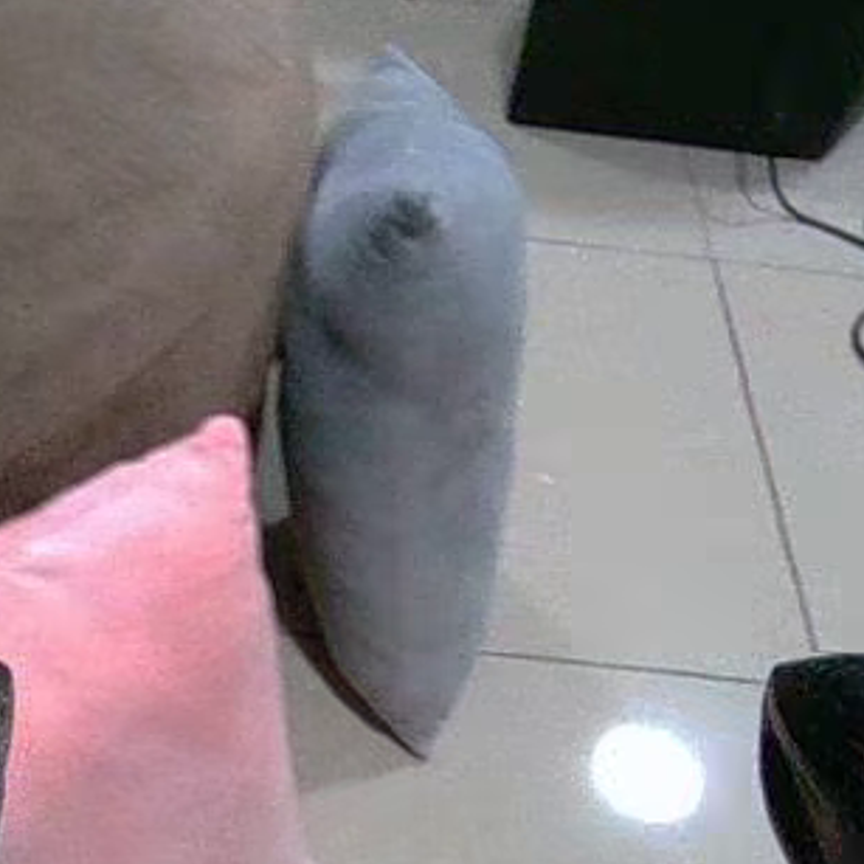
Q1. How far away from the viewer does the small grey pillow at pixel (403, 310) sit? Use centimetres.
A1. Looks like 59.6 cm.

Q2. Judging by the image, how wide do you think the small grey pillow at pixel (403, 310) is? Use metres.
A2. Close to 0.140 m.

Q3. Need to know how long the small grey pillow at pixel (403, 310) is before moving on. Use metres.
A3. About 0.411 m.

